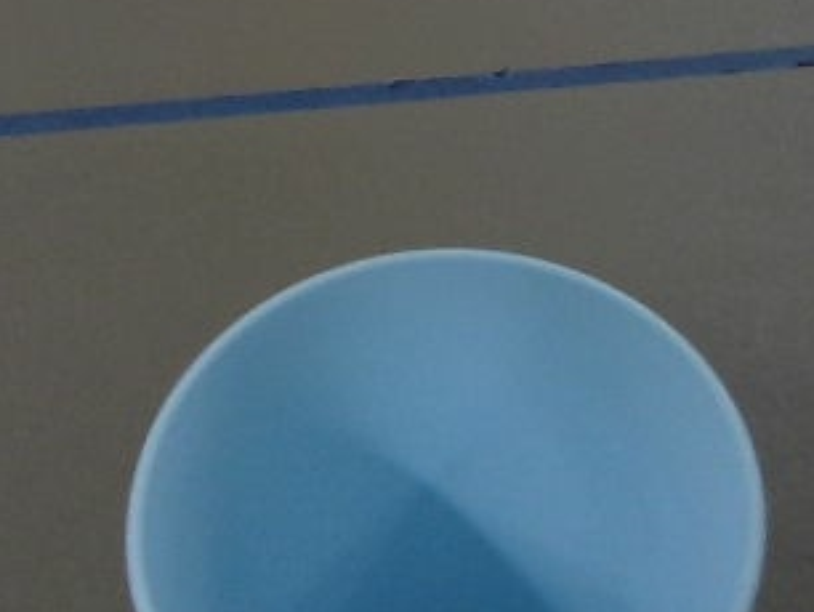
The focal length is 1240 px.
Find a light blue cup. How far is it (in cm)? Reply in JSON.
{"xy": [448, 509], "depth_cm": 20.0}
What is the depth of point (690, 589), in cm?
17.1
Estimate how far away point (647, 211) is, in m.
0.309
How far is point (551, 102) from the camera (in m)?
0.342
